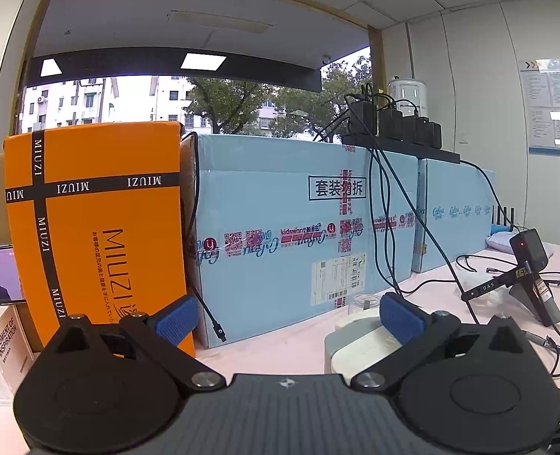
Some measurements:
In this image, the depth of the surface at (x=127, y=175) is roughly 0.26 m.
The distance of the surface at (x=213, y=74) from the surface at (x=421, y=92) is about 2.73 m.
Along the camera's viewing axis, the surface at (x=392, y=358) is 0.07 m out.
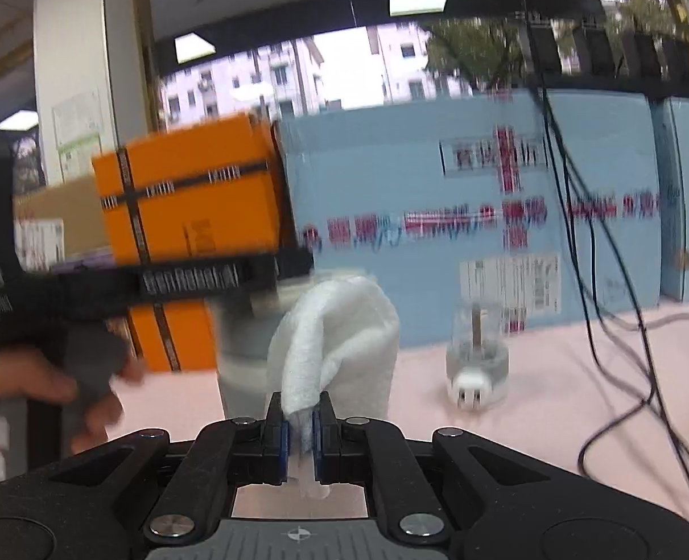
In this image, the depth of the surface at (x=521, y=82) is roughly 0.46 m.
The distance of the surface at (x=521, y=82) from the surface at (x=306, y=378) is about 0.50 m.
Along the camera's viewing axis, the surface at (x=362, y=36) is 3.42 m out.
